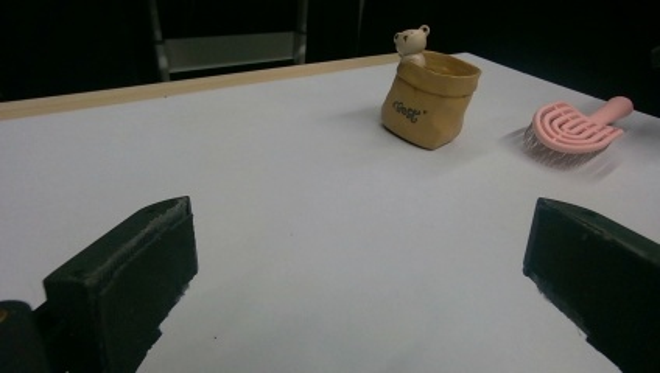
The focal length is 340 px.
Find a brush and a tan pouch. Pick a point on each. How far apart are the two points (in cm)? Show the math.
Brush: at (567, 135), depth: about 34.3 cm
Tan pouch: at (425, 104), depth: about 31.9 cm
Difference in the image plane: about 15.4 cm
Depth difference = 34.3 - 31.9 = 2.4 cm
Distance = sqrt(difference in the image plane^2 + depth difference^2) = sqrt(15.4^2 + 2.4^2) = 15.6 cm
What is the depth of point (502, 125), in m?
0.42
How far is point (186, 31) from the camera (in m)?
1.59
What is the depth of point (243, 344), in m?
0.17
